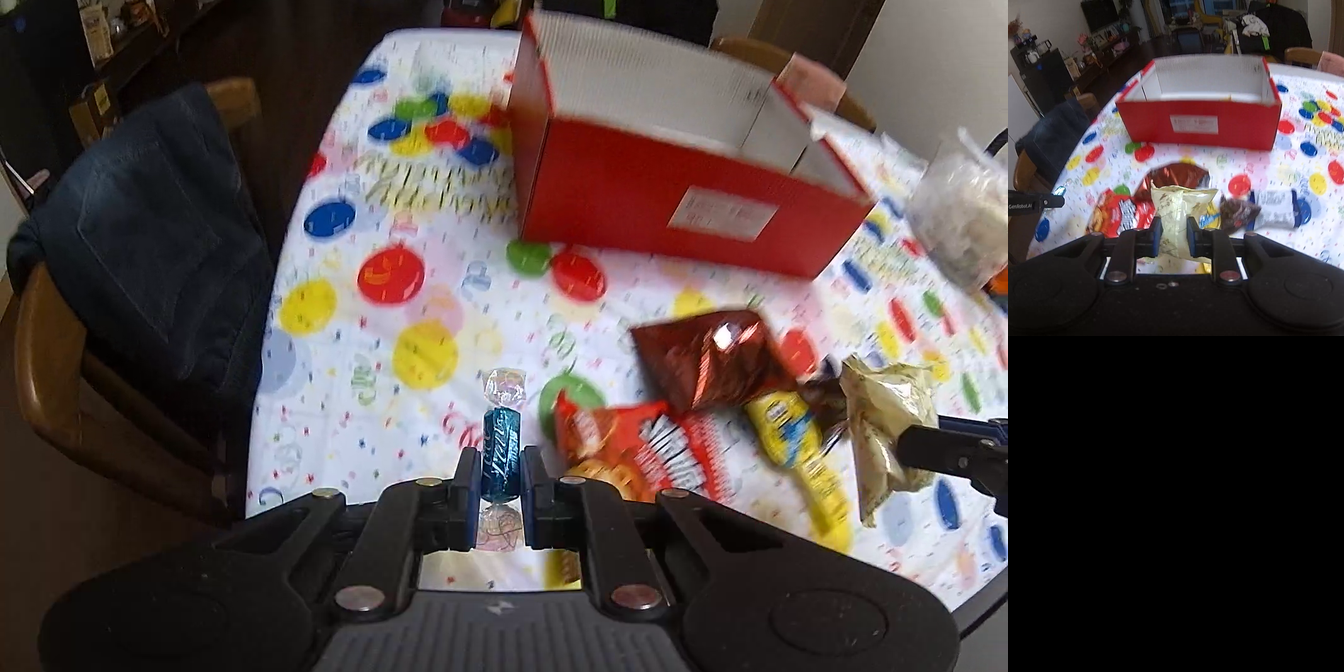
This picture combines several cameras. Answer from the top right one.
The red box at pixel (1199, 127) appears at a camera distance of 322 mm.
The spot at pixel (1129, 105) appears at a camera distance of 319 mm.
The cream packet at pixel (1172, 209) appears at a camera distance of 146 mm.
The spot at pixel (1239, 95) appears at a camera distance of 456 mm.
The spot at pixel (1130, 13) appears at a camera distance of 3350 mm.
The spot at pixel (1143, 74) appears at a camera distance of 403 mm.
